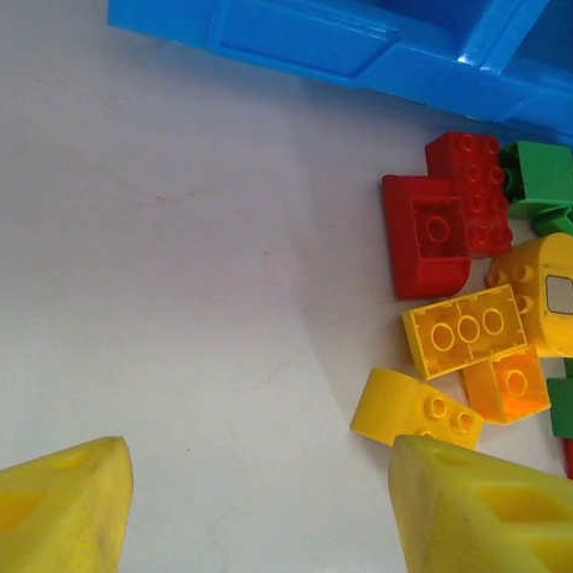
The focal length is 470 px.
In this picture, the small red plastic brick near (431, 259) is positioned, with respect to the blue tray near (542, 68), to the left.
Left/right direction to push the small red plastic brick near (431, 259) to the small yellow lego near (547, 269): right.
